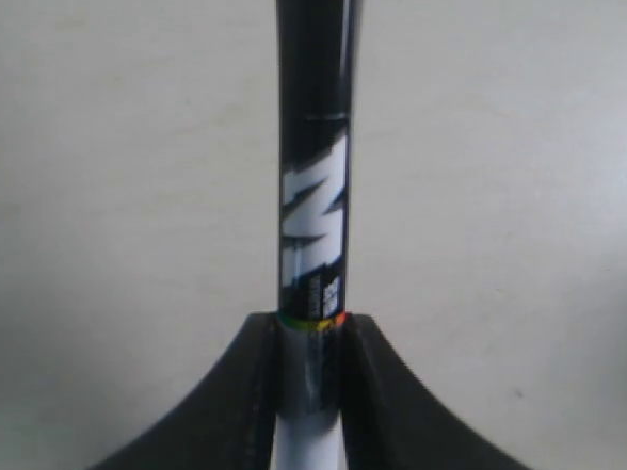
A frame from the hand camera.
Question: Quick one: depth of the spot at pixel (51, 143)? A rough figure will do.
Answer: about 14 centimeters

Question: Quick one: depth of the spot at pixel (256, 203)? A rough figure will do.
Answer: about 16 centimeters

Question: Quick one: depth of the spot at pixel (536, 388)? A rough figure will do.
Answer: about 19 centimeters

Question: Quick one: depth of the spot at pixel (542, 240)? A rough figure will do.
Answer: about 18 centimeters

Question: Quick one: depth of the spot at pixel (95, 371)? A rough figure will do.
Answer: about 15 centimeters

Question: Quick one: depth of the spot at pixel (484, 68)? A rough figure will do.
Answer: about 17 centimeters

